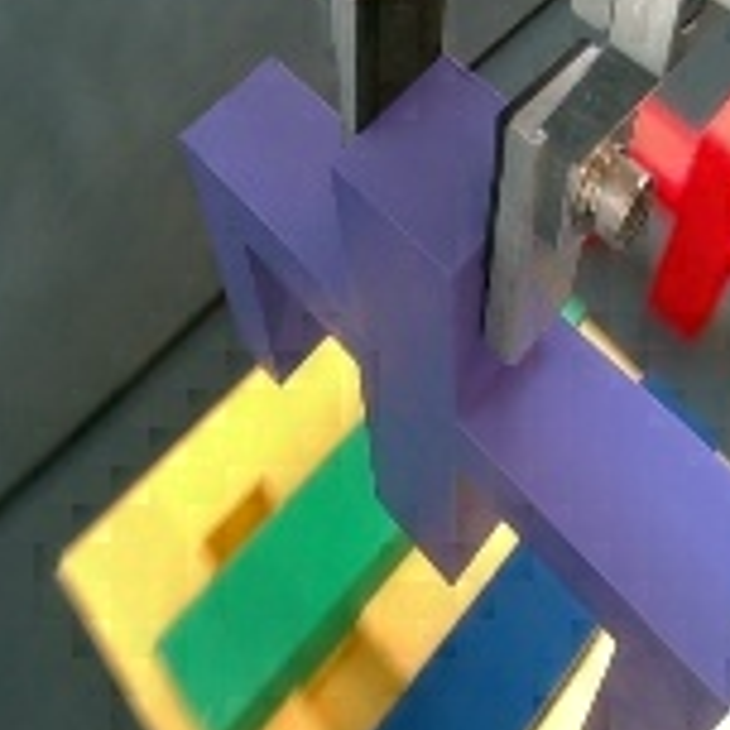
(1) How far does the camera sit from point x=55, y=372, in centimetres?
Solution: around 39.3 cm
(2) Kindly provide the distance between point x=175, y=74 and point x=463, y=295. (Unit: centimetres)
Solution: around 32.0 cm
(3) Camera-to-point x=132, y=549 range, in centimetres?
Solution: around 31.9 cm
